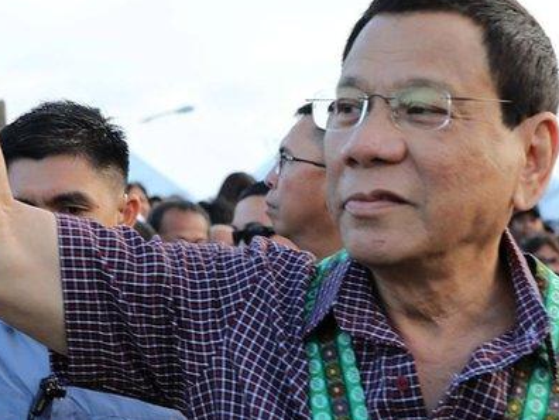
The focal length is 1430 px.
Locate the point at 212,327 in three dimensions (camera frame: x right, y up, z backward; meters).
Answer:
(-0.11, -0.19, -2.29)

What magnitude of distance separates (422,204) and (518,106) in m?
0.26

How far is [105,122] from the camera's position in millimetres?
4312

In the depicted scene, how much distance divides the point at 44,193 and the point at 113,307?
1918 millimetres

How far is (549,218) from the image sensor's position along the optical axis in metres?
20.2

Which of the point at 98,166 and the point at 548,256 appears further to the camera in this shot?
the point at 548,256

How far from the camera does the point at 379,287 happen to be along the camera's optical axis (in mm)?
2392

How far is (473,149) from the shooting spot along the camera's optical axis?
228 cm

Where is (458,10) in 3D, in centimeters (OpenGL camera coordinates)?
(29, 32, -233)

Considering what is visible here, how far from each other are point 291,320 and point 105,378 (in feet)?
1.02

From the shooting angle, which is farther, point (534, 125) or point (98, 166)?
point (98, 166)

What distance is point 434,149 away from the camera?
2.25 meters

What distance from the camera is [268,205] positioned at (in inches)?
199

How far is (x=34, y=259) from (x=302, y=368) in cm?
45

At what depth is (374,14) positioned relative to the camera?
2387 millimetres

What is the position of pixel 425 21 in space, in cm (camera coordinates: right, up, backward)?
(24, 31, -232)

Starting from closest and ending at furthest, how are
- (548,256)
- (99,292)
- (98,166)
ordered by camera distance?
(99,292) → (98,166) → (548,256)

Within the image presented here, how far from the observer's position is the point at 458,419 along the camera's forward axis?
2.20 metres

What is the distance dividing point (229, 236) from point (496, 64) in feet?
26.1

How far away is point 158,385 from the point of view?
234cm

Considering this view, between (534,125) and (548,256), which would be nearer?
(534,125)

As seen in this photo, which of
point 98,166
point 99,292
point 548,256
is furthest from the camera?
point 548,256

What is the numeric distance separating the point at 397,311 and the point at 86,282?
0.52 metres
